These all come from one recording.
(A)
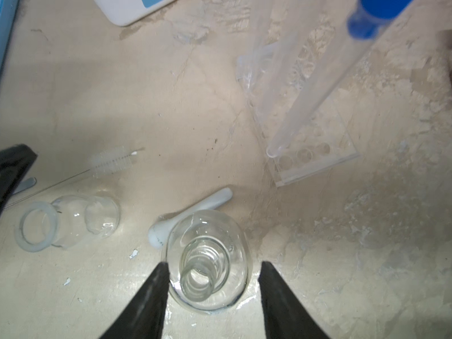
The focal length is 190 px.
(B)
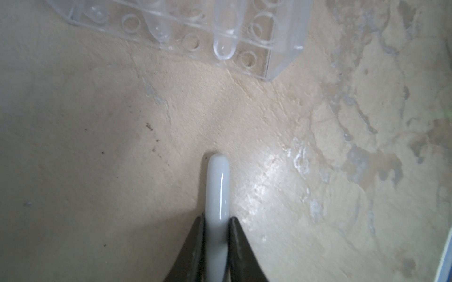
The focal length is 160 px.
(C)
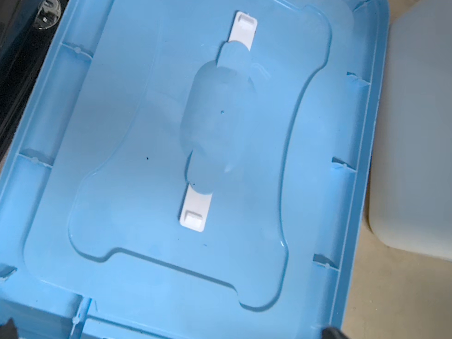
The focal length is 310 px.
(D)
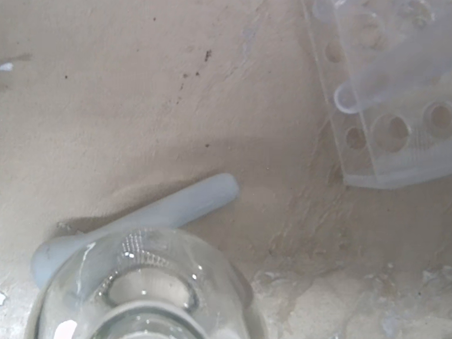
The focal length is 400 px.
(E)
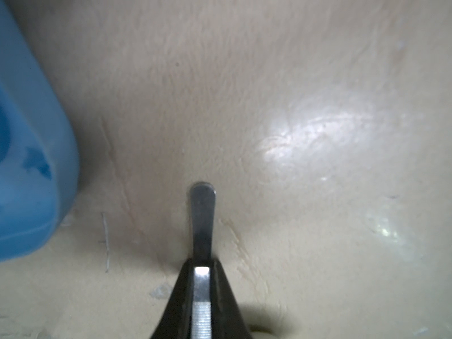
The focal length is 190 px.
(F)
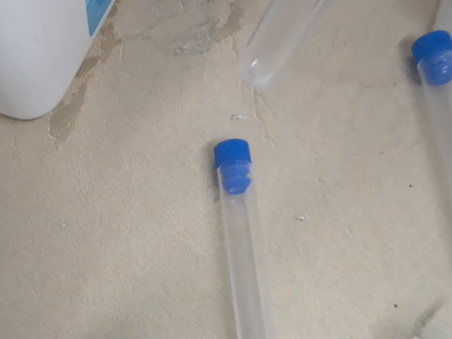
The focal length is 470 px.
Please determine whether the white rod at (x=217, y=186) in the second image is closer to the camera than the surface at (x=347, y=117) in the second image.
Yes.
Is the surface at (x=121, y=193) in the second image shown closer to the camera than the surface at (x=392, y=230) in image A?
Yes.
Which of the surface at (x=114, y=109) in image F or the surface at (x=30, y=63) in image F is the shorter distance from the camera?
The surface at (x=30, y=63) in image F.
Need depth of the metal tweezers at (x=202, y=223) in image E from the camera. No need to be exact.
Roughly 8 cm.
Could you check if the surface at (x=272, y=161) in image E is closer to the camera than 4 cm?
No.
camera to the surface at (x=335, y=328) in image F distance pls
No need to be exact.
Roughly 20 cm.
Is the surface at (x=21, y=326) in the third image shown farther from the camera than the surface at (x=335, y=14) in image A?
No.
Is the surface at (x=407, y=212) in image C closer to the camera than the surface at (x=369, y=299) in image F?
No.
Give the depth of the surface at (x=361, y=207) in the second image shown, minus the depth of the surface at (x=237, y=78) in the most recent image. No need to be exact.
-13 cm.
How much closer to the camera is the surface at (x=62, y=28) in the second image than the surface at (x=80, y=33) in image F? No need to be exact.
11 cm.
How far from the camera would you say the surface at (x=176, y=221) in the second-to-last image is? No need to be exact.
Roughly 8 cm.
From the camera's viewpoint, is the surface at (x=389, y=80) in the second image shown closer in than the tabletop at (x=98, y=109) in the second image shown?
No.
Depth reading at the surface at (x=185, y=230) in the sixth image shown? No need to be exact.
Roughly 21 cm.
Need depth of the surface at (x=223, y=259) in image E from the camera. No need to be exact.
Roughly 9 cm.
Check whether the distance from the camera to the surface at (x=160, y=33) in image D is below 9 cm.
No.
